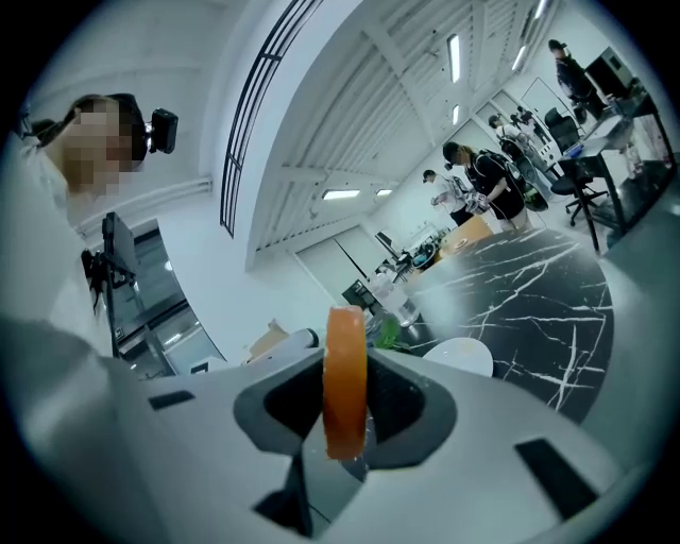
(1) Looking at this photo, what's the depth of the spot at pixel [406, 245] in centimetres?
Solution: 589
(2) Who is nearer to the camera, the spot at pixel [453, 256] or the spot at pixel [264, 270]?
Solution: spot at pixel [453, 256]
(3) How far is the spot at pixel [227, 243] located from the spot at pixel [406, 245] in centimetres?
Solution: 568
(4) does the spot at pixel [227, 243] sit further than 170 cm away from the lens
True or false?
Solution: true
(5) Please report the distance between the lens and the spot at pixel [282, 305]. [centimetres]
Solution: 298
(6) Tell me how far into the scene the spot at pixel [288, 309] sits, measured from the camera. [centimetres]
Solution: 301
(7) For this image, is the spot at pixel [282, 200] less than 330 cm away from the camera? True or false?
Solution: true
